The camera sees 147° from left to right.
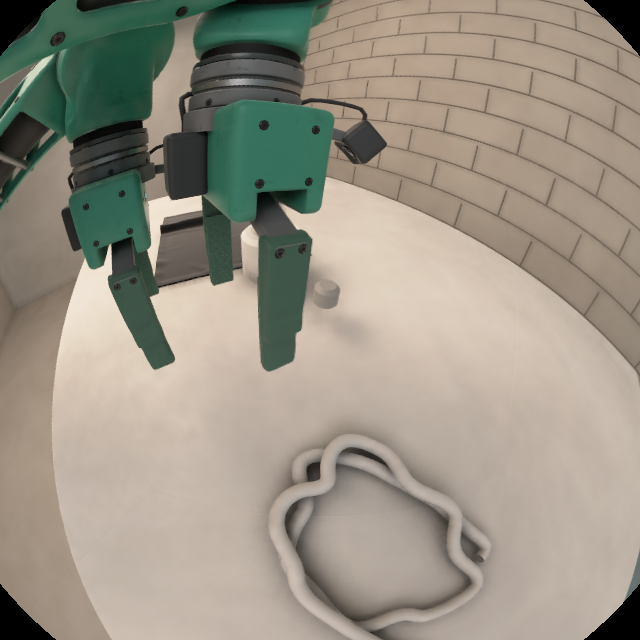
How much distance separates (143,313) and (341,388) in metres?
0.229

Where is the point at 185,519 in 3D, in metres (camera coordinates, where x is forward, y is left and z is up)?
(0.156, 0.125, -0.186)

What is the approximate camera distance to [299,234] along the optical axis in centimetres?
11.0

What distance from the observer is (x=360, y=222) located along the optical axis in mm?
756

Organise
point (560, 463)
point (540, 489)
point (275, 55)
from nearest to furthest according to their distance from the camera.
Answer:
1. point (275, 55)
2. point (540, 489)
3. point (560, 463)

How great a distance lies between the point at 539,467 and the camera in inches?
8.02

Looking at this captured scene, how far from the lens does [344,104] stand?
0.115 meters

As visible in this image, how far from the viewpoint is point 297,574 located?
0.391 feet

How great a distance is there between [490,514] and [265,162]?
0.360 metres

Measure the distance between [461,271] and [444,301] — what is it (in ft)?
0.652

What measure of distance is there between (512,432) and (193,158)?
43.4 cm

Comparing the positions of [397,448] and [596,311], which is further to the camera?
[596,311]

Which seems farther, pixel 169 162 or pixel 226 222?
pixel 226 222

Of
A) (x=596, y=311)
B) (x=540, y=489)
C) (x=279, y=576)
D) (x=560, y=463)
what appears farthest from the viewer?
(x=596, y=311)

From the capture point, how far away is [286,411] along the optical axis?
0.264m

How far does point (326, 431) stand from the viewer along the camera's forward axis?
0.251 meters

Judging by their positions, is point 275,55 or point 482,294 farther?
point 482,294

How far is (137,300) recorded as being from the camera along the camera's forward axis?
0.441 ft

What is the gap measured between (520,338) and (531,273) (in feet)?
2.450

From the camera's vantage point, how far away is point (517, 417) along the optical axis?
268mm

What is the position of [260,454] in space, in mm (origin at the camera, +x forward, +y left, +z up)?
(222, 60, -136)

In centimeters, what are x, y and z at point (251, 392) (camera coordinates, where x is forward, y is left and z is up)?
(27.7, 8.0, -8.5)

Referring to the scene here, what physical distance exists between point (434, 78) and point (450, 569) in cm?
169.2
